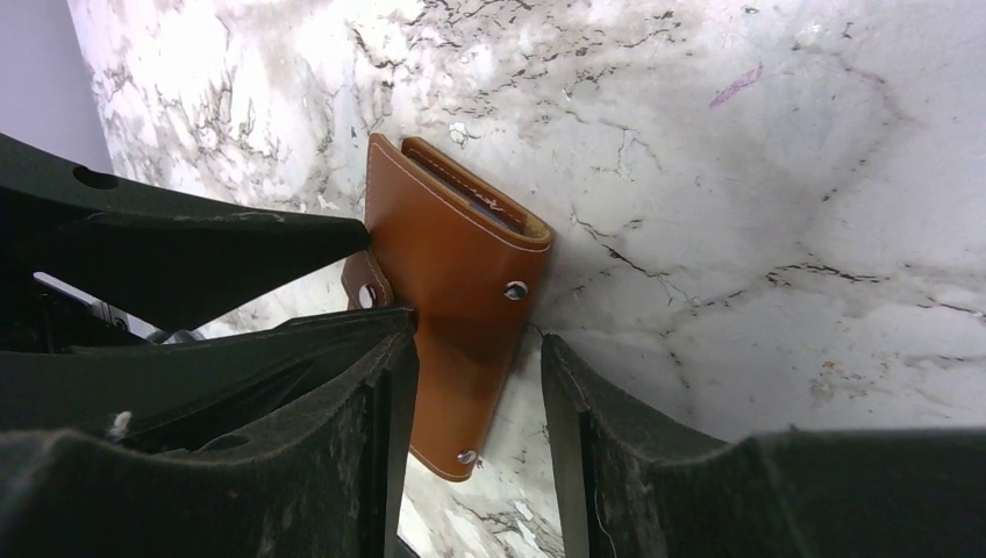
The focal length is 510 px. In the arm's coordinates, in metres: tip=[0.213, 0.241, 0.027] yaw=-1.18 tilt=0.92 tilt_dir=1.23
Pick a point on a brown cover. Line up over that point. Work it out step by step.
Brown cover: at (450, 255)
Where the gripper would land: (487, 342)
Gap right in the image ≈ -0.010 m
Gap up in the image ≈ 0.026 m
Image right, in the arm's axes = (cos(yaw), sin(yaw)) = (cos(-1.18), sin(-1.18)) = (0.381, -0.925)
Image up, in the arm's axes = (-sin(yaw), cos(yaw)) = (0.925, 0.381)
Move = gap right * image right + gap up * image up = -0.010 * (0.381, -0.925) + 0.026 * (0.925, 0.381) = (0.020, 0.019) m
Target = tip + move = (0.213, 0.241) + (0.020, 0.019) = (0.233, 0.260) m
Distance to move = sqrt(0.020^2 + 0.019^2) = 0.028 m
Already lined up (within 0.02 m)? 0.028 >= 0.02, so no
